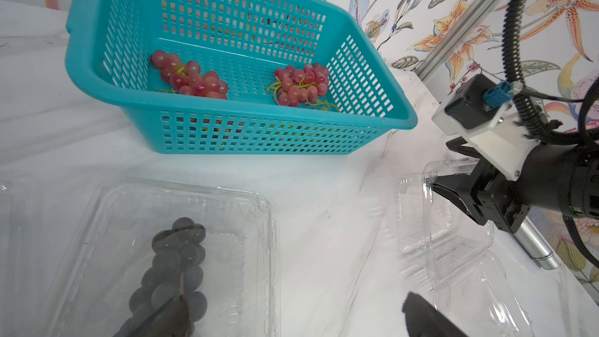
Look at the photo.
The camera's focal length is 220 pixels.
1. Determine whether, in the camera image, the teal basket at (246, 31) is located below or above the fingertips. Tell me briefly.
The teal basket at (246, 31) appears above the fingertips in the camera image.
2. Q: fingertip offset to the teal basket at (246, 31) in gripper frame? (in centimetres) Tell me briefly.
Should be 8.2cm left, 12.8cm up and 35.6cm forward.
